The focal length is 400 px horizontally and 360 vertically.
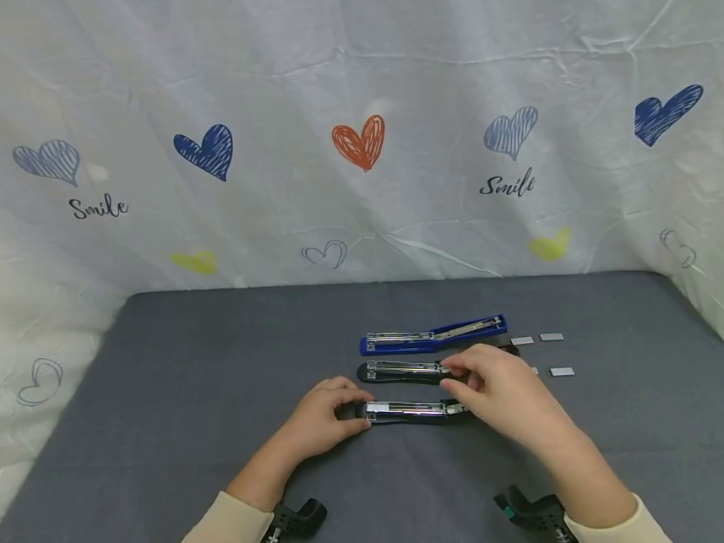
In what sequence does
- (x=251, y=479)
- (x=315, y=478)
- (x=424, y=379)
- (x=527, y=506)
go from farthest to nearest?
(x=424, y=379) > (x=315, y=478) > (x=251, y=479) > (x=527, y=506)

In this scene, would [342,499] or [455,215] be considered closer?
[342,499]

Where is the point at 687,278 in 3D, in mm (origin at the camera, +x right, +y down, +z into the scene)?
(525, 13, 656)

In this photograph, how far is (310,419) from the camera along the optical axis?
1.618 ft

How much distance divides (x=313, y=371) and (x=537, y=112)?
0.508 meters

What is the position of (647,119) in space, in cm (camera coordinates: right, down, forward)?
(37.1, -22.0, 52.6)

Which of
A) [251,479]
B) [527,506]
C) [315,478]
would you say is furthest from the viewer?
[315,478]

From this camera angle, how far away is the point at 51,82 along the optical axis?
432mm

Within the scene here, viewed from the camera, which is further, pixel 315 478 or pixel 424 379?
pixel 424 379

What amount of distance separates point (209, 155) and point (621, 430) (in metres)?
0.658

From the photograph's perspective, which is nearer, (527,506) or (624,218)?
(527,506)

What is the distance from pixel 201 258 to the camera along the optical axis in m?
0.682

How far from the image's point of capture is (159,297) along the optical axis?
765mm

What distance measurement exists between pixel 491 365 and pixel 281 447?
263 mm

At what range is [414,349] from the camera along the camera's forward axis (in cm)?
61.3

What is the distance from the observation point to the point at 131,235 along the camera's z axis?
631mm

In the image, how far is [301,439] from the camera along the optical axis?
476 millimetres

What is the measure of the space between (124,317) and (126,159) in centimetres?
35.4

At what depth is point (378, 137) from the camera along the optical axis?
1.727ft

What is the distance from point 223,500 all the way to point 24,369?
0.344 meters

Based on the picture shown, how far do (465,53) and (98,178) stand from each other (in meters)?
0.498

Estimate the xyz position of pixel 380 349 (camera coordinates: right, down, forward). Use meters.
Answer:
(0.029, 0.135, 0.627)

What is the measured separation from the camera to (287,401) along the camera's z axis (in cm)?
58.5
